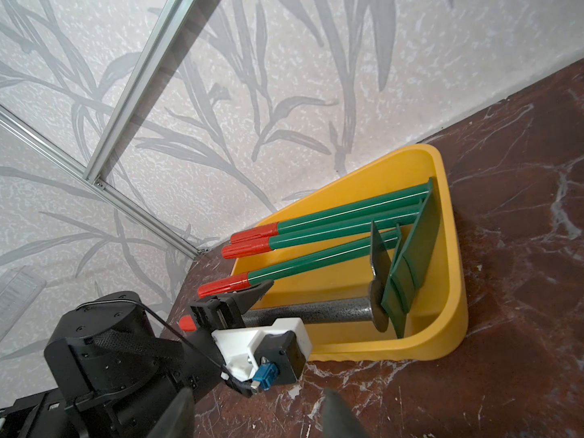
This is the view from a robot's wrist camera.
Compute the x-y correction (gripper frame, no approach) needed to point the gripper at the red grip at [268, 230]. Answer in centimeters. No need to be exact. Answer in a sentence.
It's 2 centimetres right and 11 centimetres down.
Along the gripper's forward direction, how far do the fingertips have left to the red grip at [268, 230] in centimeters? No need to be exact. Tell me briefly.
Approximately 38 centimetres.
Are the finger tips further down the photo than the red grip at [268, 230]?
Yes.
